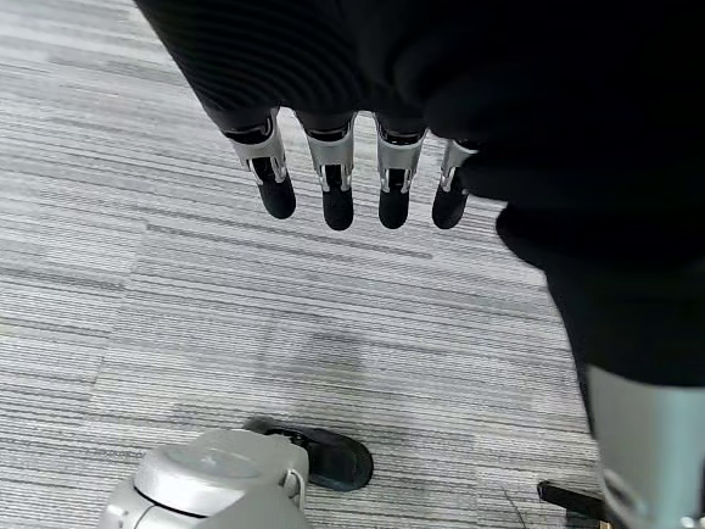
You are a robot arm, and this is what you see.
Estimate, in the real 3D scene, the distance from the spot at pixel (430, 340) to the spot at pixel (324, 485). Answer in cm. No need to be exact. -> about 25 cm
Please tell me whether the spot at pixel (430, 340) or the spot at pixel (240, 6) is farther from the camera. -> the spot at pixel (430, 340)
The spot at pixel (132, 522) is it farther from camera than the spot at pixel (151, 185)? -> no
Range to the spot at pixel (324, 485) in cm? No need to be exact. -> about 48 cm
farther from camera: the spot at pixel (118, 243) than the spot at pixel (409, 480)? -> yes
